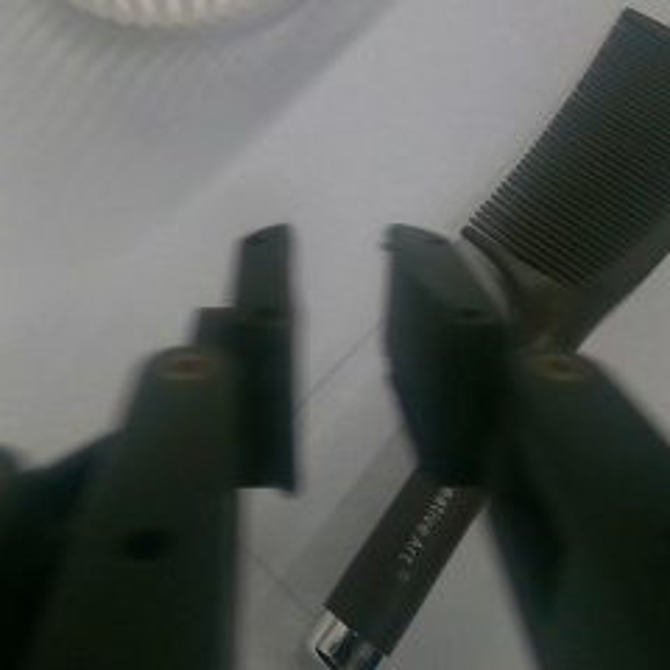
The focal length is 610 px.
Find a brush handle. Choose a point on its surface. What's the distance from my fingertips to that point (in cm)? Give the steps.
Where the fingertips would meet: at (328, 309), depth ~ 10.8 cm
Brush handle: at (389, 579), depth ~ 13.9 cm
Forward = object depth - fingertip depth = 13.9 - 10.8 = 3.1 cm
Right of the fingertips ~ 1.5 cm
Down from the fingertips ~ 6.1 cm
Distance = sqrt(forward**2 + right**2 + down**2) = sqrt(3.1**2 + 1.5**2 + 6.1**2) = 7.0 cm
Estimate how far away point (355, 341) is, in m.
0.170
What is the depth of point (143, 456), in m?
0.067
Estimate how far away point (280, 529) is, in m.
0.158
